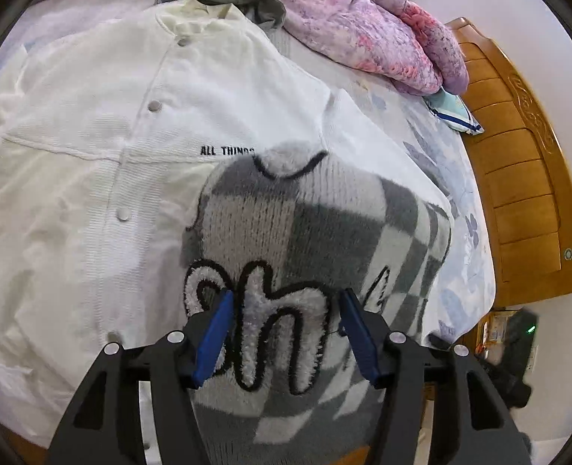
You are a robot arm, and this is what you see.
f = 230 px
Comparing how far point (405, 383) and the white snap-button jacket at (100, 150) are from the camera, the nearer is point (405, 383).
The distance from the camera to point (152, 267) is 185 millimetres.
Seen from the camera, point (104, 262) lies at a depth of 160 millimetres.
Point (312, 139) has a depth from the camera of 312 millimetres.
The camera's distance to point (112, 226) comes out to 170 millimetres.
Point (196, 347) lies at roughly 70 millimetres from the camera.
Relative to the camera, point (183, 356) sits at a depth of 66 millimetres.
